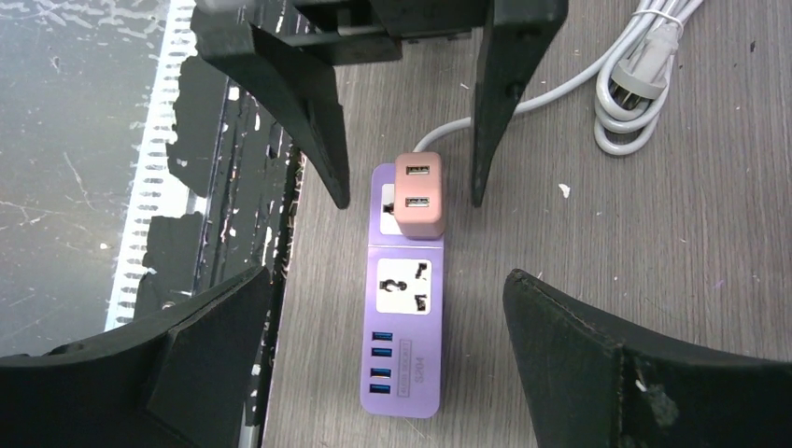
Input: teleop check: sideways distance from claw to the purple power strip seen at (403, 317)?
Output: Right by 1.0cm.
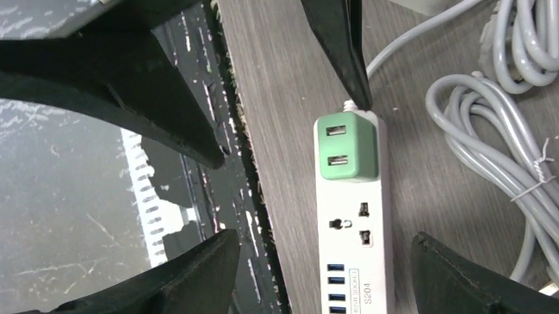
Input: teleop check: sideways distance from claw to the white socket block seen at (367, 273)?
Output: Right by 3.0cm.
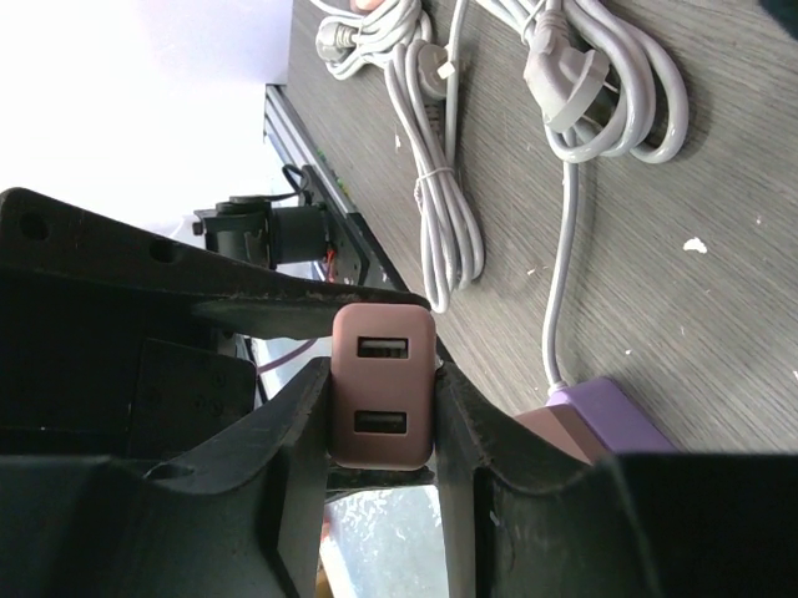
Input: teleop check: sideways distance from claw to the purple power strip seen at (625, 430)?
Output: Right by 11.2cm.
